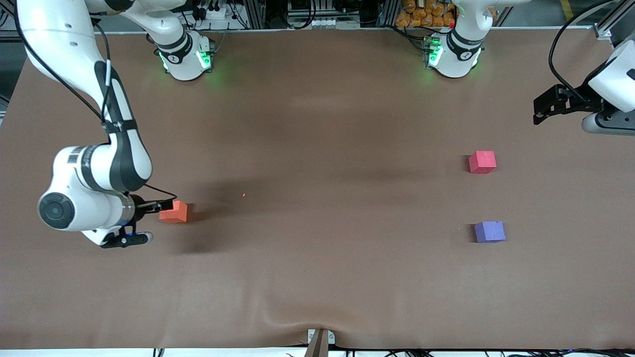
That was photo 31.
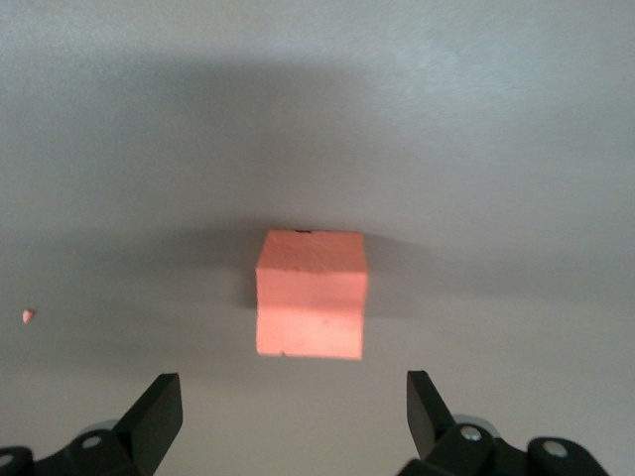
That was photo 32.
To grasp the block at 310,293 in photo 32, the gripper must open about 6.4 centimetres.
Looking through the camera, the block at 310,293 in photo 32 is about 22.6 centimetres away.
